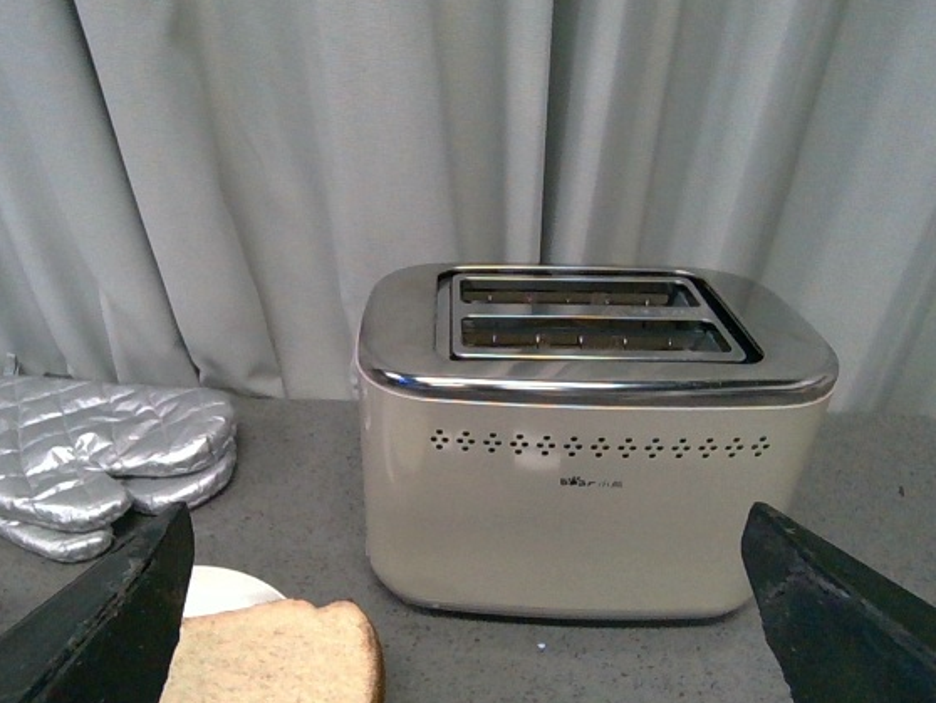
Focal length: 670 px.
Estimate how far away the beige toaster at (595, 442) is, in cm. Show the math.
Physical span ≈ 23.2 cm
Endpoints: (361, 439), (809, 445)
Span in pixels = sqrt((809 - 361)^2 + (445 - 439)^2) = 448 px
Distance = focal length * physical span / span in pixels = 670 * 23.2 / 448 = 34.7 cm
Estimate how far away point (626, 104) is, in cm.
50.8
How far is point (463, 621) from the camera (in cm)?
41.8
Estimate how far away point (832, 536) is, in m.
0.474
